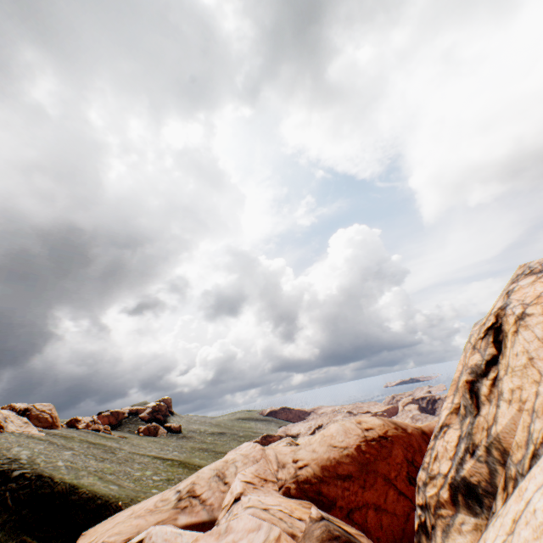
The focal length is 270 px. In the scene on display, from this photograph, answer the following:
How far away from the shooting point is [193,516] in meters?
15.0

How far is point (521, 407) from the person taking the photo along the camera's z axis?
28.2 ft

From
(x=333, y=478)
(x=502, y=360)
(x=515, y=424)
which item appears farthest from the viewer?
(x=333, y=478)

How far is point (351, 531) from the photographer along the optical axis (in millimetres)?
10555

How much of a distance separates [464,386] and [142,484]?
169ft

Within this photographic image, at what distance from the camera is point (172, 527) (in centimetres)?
1248

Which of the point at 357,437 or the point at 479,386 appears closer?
the point at 479,386

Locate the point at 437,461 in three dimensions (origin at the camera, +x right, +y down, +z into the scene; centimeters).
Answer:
(700, 804, 1146)

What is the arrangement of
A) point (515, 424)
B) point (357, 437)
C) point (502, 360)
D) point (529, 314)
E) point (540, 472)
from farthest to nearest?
1. point (357, 437)
2. point (502, 360)
3. point (529, 314)
4. point (515, 424)
5. point (540, 472)

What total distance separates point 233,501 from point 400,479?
379 inches

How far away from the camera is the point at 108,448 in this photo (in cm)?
5622

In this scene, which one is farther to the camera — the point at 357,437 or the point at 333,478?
the point at 357,437

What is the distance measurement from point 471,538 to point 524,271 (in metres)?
9.92

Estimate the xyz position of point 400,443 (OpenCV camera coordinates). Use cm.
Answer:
(808, 1073, 1695)

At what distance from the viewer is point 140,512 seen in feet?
53.1

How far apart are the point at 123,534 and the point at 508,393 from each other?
19635mm

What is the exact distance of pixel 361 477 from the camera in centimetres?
1595

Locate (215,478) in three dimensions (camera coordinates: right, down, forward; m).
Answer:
(-3.63, 13.49, 17.73)

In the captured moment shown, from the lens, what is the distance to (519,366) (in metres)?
9.09

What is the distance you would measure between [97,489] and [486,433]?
33.5 meters

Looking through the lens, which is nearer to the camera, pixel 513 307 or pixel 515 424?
pixel 515 424

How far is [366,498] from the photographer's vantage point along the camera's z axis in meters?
15.4

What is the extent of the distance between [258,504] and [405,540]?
27.1ft
